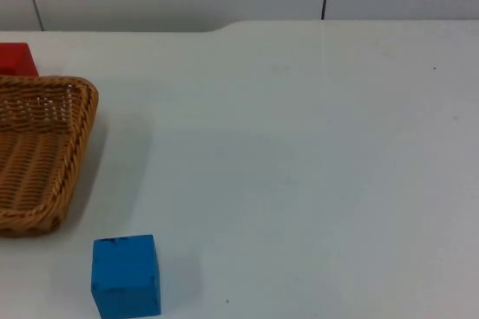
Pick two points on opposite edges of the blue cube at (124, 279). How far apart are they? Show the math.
True size ≈ 6.5 cm
Endpoints: (121, 237), (128, 318)
Size in pixels = √((128 - 121)² + (318 - 237)²) = 81 px
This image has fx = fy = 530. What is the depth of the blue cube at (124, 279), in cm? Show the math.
Distance from the camera = focal length · true size / size in pixels = 530 · 6.5 / 81 = 42.5 cm
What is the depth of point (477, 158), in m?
0.532
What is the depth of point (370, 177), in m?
0.524
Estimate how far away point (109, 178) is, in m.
0.545
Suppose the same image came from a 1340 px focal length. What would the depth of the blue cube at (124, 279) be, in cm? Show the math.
Distance from the camera = focal length · true size / size in pixels = 1340 · 6.5 / 81 = 107.5 cm
